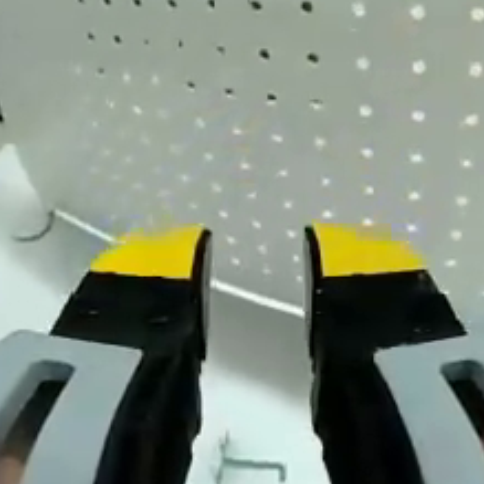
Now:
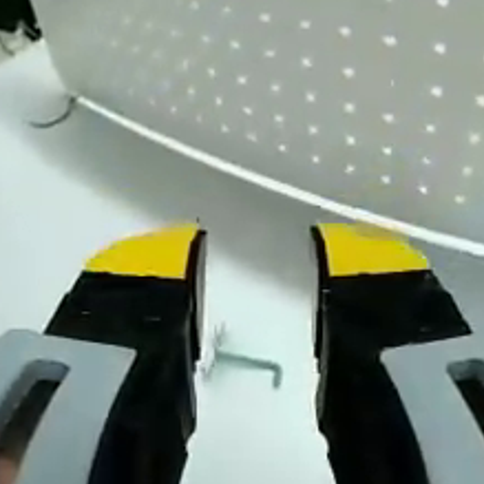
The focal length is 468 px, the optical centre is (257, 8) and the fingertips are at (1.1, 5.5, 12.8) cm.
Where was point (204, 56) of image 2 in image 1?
[177, 165]
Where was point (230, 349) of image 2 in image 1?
[235, 455]
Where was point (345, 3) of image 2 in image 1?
[318, 116]
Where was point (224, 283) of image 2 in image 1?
[224, 393]
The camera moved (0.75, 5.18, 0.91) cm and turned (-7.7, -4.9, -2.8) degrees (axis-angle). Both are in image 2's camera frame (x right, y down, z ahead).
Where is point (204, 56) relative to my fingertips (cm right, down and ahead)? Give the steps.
Same point in image 1: (177, 165)
Lens distortion: too large to triangulate
Depth ≈ 31.9 cm
Right of the camera = (x − centre x) × depth / focal length = (204 − 257) × 31.9 / 468 = -3.6 cm
Down from the camera = (y − centre y) × depth / focal length = (56 − 8) × 31.9 / 468 = 3.3 cm
Offset = (right, down, depth) − fingertips = (-3.6, 3.3, 31.9) − (1.1, 5.5, 12.8) = (-4.7, -2.2, 19.1) cm
Between the fingers? no
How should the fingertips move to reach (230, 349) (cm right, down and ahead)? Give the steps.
Same point in image 1: (235, 455)
Lens distortion: too large to triangulate
Depth ≈ 22.4 cm
Right of the camera ≈ -1.6 cm
Down from the camera ≈ 20.3 cm
Offset = (right, down, depth) − fingertips = (-1.6, 20.3, 22.4) − (1.1, 5.5, 12.8) = (-2.7, 14.8, 9.6) cm
Between the fingers? no
